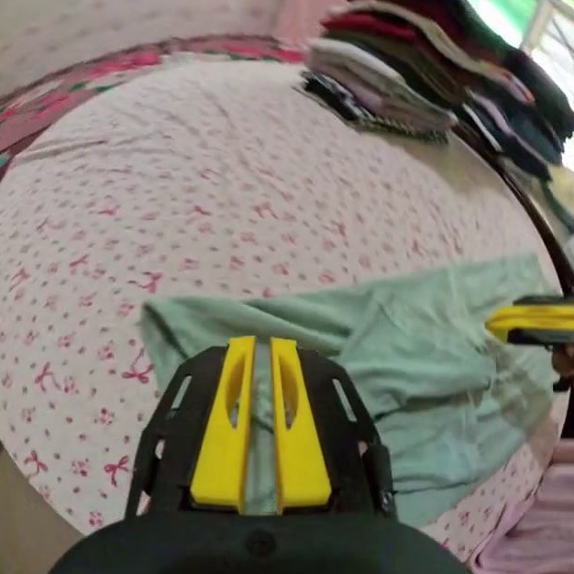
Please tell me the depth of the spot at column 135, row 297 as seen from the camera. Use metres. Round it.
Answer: 0.20 metres.
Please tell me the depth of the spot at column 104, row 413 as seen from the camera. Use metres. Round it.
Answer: 0.15 metres.
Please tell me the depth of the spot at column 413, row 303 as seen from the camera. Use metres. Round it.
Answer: 0.25 metres.
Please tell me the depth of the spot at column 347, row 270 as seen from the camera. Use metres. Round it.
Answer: 0.26 metres.
